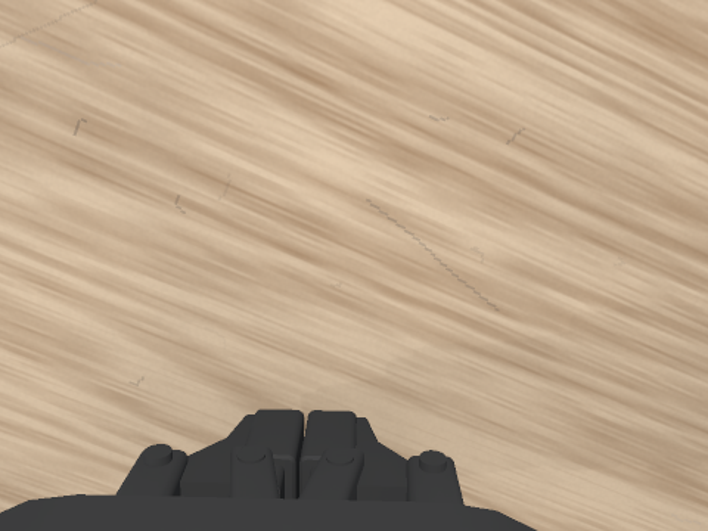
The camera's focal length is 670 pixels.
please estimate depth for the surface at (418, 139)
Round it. 5 inches
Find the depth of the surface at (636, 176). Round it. 5 inches
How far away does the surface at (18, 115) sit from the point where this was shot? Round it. 5 inches
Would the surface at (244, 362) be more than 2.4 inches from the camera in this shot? yes
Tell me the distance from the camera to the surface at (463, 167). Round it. 5 inches
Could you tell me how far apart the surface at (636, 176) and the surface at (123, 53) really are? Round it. 4 inches
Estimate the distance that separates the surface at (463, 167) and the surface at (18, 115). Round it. 3 inches
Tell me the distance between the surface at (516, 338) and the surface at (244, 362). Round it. 2 inches
